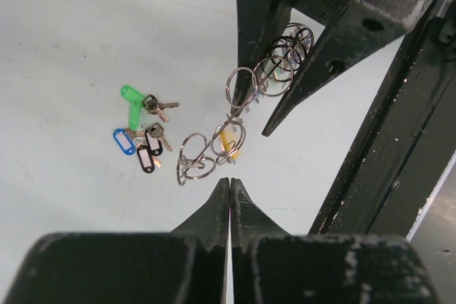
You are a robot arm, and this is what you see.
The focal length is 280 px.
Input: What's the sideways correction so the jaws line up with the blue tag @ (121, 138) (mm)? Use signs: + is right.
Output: -185
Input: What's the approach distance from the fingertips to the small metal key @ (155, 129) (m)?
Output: 0.240
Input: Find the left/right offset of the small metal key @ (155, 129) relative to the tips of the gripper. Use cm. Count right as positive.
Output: -12.6
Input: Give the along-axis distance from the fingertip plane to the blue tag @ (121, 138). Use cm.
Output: 23.2
